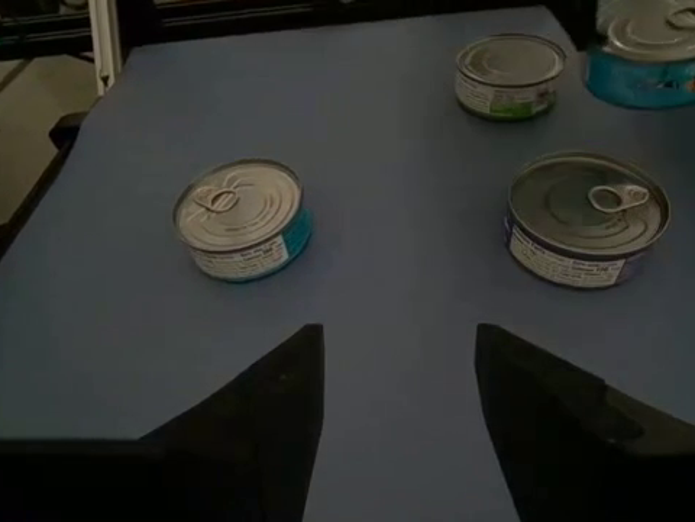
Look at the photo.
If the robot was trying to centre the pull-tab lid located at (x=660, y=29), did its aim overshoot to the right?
No.
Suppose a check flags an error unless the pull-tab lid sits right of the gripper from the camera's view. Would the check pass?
Yes.
